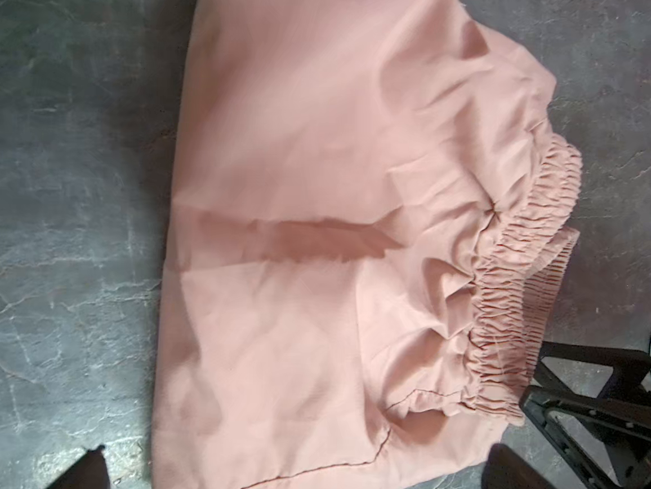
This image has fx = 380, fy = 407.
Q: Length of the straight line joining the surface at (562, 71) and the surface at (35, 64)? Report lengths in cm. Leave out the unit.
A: 42.7
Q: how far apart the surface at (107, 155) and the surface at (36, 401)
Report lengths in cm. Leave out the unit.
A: 11.8
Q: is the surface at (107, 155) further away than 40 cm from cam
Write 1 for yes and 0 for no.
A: 0
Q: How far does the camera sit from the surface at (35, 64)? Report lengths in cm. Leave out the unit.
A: 16.8
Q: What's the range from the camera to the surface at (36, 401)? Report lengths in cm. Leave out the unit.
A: 17.2
